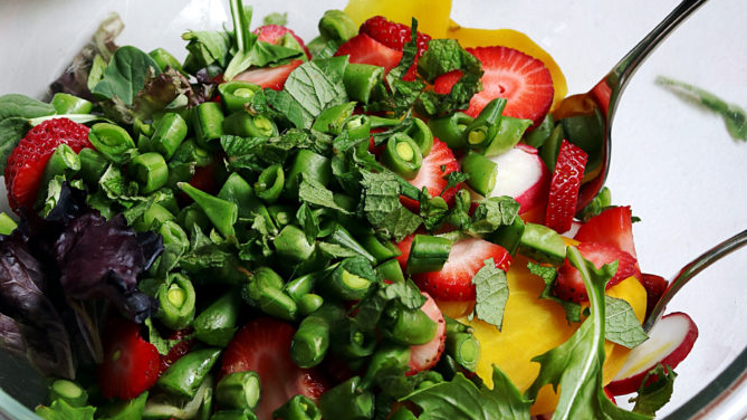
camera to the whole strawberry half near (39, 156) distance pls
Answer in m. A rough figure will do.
About 0.59 m
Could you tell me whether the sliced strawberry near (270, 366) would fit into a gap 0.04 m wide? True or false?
True
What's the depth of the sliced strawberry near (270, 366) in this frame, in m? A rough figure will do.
About 0.55 m
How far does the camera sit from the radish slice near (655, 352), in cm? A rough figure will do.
About 57 cm
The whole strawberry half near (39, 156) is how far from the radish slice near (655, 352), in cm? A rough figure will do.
About 18 cm
